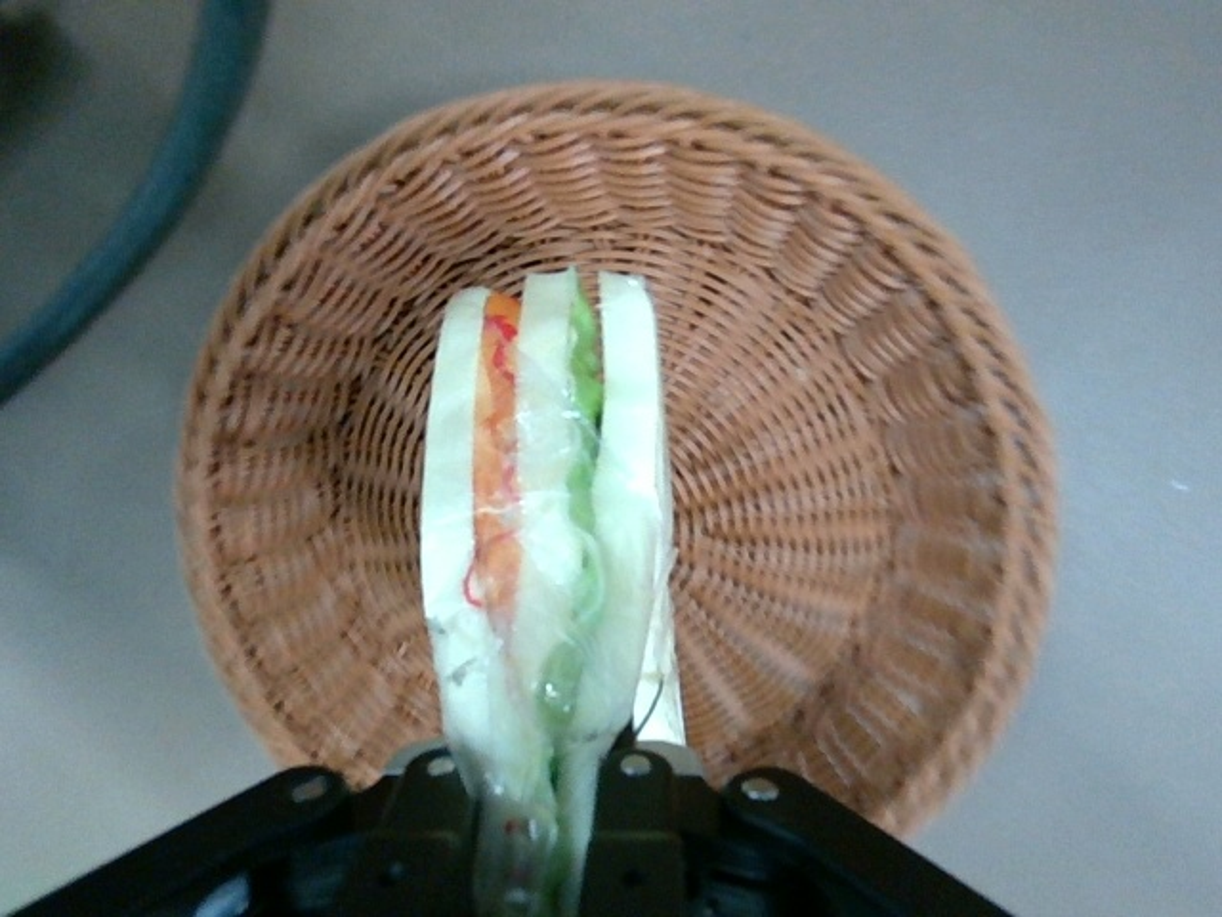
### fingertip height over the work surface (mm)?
140

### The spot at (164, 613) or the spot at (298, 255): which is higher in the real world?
spot at (298, 255)

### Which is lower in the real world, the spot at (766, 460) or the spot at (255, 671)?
spot at (766, 460)

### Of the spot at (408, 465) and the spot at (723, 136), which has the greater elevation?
spot at (723, 136)

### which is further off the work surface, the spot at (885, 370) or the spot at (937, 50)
spot at (885, 370)

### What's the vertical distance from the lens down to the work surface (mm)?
286

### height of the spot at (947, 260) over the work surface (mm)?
56

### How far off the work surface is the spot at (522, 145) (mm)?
49

